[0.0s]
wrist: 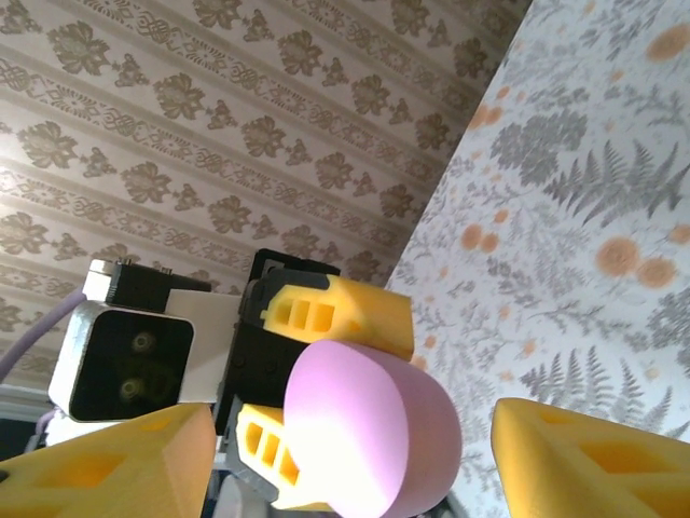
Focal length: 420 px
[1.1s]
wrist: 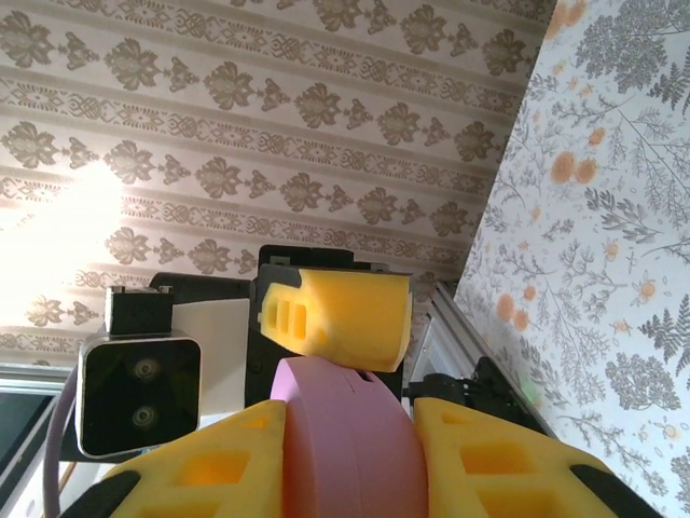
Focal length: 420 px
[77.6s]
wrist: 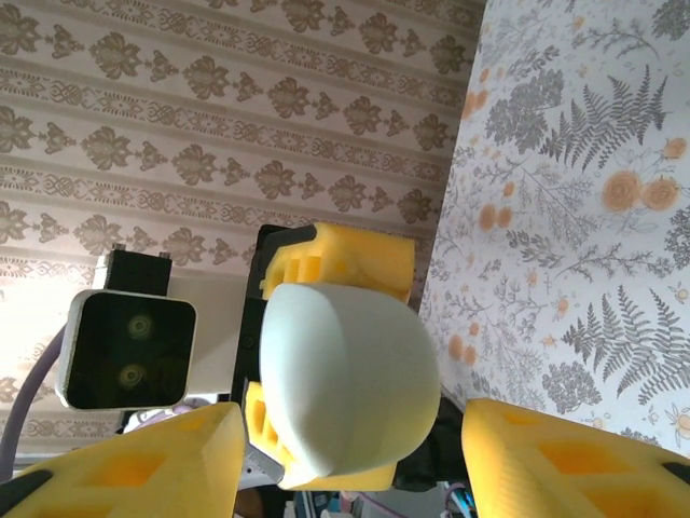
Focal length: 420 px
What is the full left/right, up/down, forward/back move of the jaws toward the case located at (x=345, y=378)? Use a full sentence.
My fingers reach the case located at (x=345, y=378) once I move 0.2 centimetres to the left, 1.1 centimetres up and 0.1 centimetres forward.
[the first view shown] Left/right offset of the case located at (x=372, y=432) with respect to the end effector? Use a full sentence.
In the left-right direction, the case located at (x=372, y=432) is displaced from the claw by 0.4 centimetres to the right.
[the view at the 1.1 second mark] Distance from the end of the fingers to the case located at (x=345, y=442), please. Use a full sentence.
The distance separating the case located at (x=345, y=442) from the fingertips is 2.1 centimetres.
